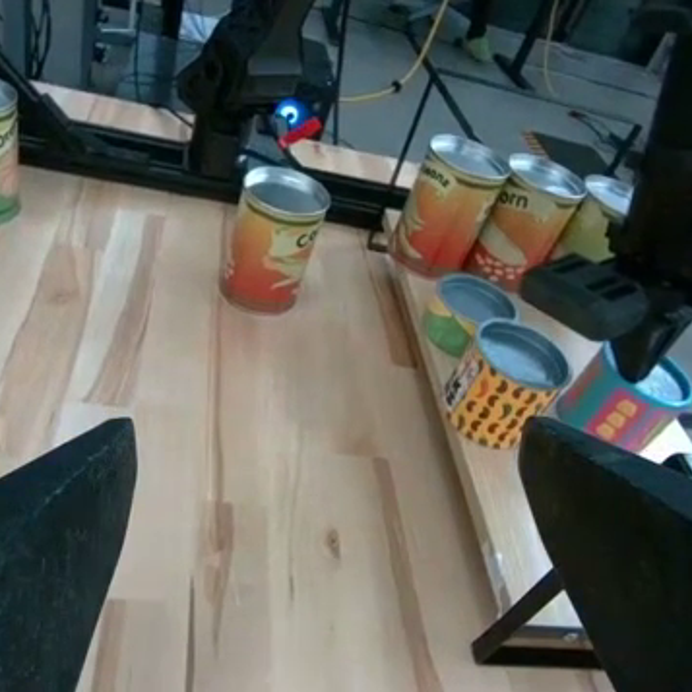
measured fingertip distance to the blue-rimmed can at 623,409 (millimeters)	347
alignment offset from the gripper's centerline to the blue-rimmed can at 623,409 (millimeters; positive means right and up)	[200, -119]
